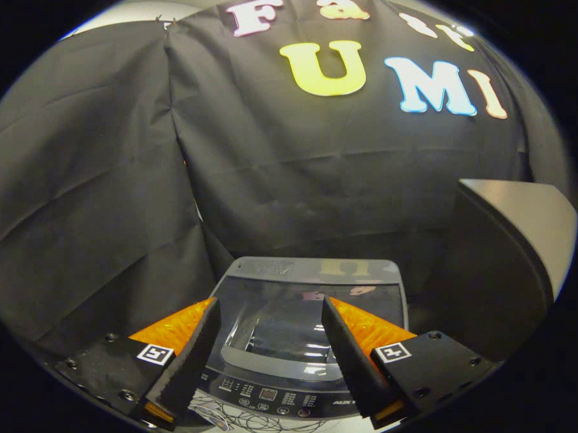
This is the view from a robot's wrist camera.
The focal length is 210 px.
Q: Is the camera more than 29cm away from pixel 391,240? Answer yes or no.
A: yes
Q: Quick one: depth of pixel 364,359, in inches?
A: 2.5in
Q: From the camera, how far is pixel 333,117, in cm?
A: 43.5cm
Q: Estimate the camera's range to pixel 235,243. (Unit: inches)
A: 22.6in
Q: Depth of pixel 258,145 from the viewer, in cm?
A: 46.7cm
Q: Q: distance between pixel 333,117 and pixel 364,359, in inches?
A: 20.2in
